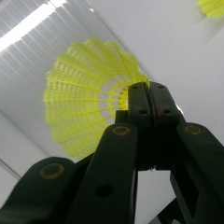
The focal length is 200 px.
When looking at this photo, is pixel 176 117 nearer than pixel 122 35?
Yes

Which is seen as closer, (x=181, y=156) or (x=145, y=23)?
(x=181, y=156)

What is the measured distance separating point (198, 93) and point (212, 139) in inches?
8.85

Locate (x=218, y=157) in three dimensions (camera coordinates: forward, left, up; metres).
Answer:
(0.061, -0.034, -0.015)

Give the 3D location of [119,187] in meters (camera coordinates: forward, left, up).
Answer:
(0.054, -0.002, -0.020)

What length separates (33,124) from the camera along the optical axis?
263 millimetres

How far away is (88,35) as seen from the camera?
0.255 meters

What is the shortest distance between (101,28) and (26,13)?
8.6cm

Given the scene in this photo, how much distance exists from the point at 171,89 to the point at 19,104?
0.195 meters

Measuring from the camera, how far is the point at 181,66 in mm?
269

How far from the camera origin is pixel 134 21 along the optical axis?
0.258 m

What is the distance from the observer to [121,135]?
0.077 meters

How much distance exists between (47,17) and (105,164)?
23.8 cm

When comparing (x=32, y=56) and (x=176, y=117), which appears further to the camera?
(x=32, y=56)

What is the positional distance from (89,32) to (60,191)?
23.3 cm

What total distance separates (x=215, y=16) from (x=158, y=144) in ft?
0.782

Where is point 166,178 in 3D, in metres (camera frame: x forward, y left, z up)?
(0.286, -0.079, -0.097)

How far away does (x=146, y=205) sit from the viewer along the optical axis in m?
0.289

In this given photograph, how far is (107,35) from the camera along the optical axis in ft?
0.843

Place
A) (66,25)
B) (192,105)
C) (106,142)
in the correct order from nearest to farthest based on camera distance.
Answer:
(106,142)
(66,25)
(192,105)

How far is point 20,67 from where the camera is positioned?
9.99 inches

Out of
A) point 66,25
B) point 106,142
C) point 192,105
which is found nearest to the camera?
point 106,142

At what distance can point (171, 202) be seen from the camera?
11.73 inches
